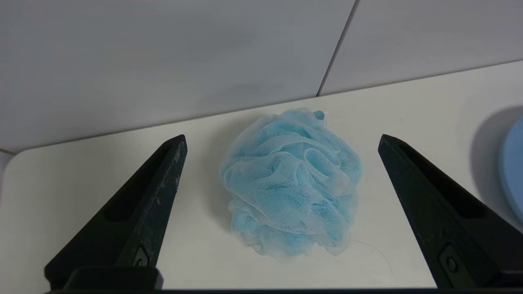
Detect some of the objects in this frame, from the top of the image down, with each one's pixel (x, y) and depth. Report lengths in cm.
- blue round plate: [510, 159], 32.1 cm
- blue mesh bath sponge: [291, 182], 21.9 cm

